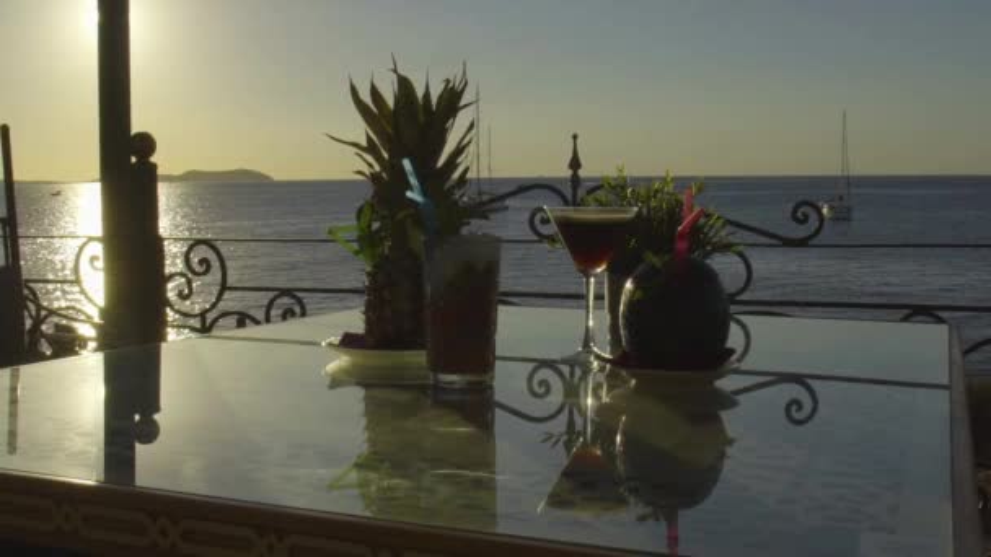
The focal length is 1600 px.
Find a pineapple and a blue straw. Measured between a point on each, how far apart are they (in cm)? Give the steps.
Pineapple: at (391, 204), depth ≈ 172.4 cm
Blue straw: at (421, 201), depth ≈ 158.1 cm
Gap in the image plane ≈ 3.8 cm
Depth gap = 172.4 - 158.1 = 14.3 cm
Straight-line distance = √(gap in the image plane² + depth gap²) = √(3.8² + 14.3²) = 14.8 cm
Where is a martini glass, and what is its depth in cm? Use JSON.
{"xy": [590, 251], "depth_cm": 172.7}
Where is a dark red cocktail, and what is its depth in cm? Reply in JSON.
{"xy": [463, 310], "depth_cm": 161.1}
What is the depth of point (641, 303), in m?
1.68
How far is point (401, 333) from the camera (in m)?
1.74
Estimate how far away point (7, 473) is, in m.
1.27
